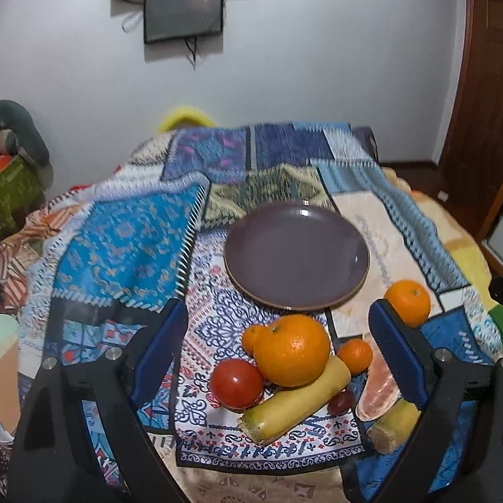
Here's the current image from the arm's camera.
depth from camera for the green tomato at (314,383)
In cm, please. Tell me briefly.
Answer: This photo doesn't show any green tomato.
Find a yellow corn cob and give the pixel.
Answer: (297,400)
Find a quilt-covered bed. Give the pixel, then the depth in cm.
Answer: (121,247), 31.2 cm
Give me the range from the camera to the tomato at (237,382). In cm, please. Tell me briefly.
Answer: Somewhere near 18.1 cm.
